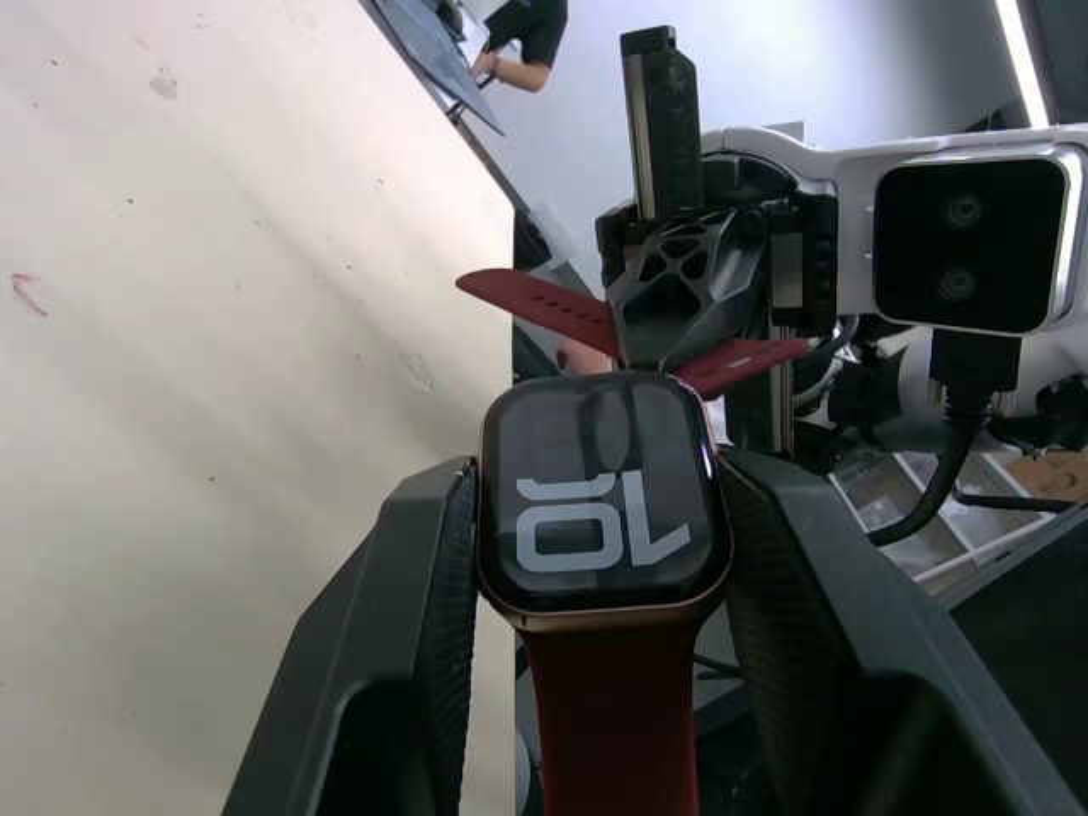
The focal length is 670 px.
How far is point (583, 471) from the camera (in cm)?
9.3
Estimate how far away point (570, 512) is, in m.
0.089
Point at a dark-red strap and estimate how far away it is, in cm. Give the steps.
Position in the image: (614, 689)
Edges: (540, 722), (693, 720)
Apparent size = sqrt((693 - 540)^2 + (722 - 720)^2) = 153 px
Real size ≈ 2.1 cm
Distance from the camera = focal length * real size / apparent size = 670 * 2.1 / 153 = 9.2 cm
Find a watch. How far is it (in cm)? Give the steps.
Position in the image: (602, 526)
Edges: (483, 593), (721, 593)
Apparent size = 721 - 483 = 238 px
Real size ≈ 3.0 cm
Distance from the camera = focal length * real size / apparent size = 670 * 3.0 / 238 = 8.4 cm
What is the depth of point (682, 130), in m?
0.168
